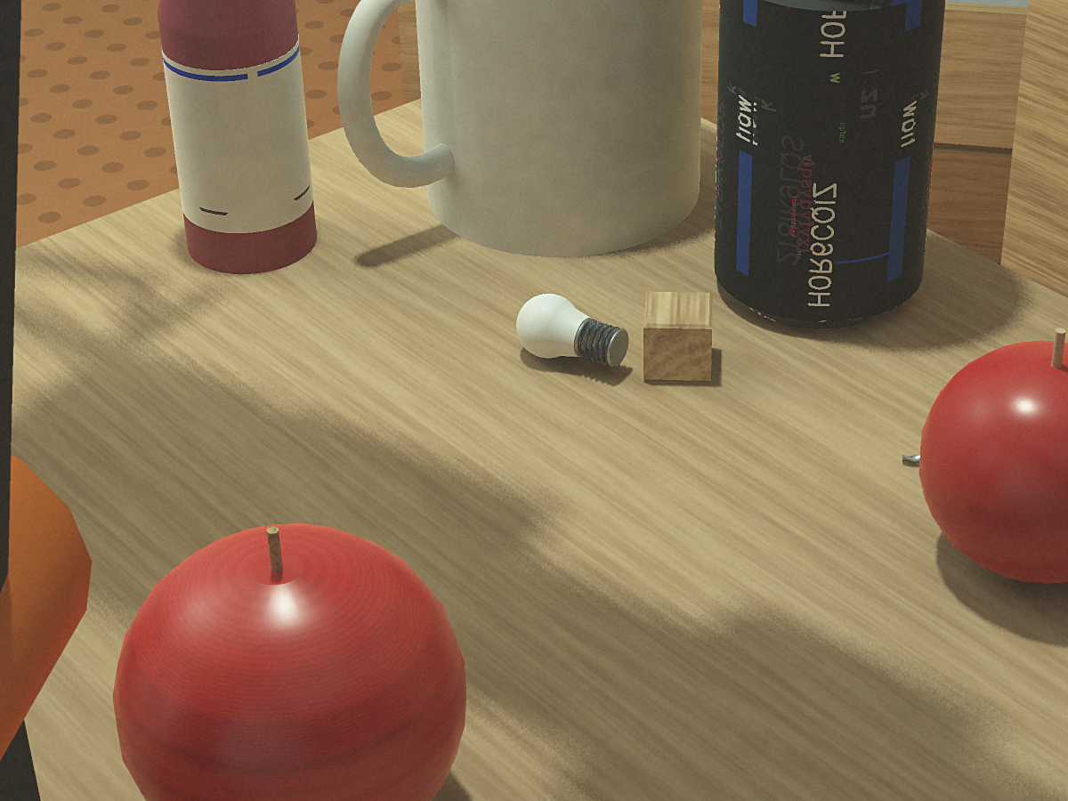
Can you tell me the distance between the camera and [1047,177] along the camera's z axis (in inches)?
42.40

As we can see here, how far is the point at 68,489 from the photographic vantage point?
2.022 feet

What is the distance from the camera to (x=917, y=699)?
53.5 cm

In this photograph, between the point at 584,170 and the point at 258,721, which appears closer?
the point at 258,721

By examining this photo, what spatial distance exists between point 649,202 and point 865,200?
0.091 metres

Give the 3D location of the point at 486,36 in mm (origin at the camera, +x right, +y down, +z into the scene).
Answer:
(-14, -111, 679)

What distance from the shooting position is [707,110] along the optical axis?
1636 mm

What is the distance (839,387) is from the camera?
648mm

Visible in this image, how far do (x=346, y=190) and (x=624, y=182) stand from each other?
4.16 inches

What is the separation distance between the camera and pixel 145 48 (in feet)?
7.712

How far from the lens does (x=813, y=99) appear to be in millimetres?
627

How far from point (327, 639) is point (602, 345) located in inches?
8.31

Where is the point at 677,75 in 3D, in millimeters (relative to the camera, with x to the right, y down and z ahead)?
(45, -102, 700)

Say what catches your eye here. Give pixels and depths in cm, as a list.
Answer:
- mug [542, 118]: 68.8 cm
- block [677, 336]: 64.4 cm

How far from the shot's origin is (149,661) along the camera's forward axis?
1.523 ft

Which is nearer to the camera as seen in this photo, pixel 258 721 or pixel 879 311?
pixel 258 721

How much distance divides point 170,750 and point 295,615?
0.038m

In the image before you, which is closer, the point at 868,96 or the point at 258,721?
the point at 258,721
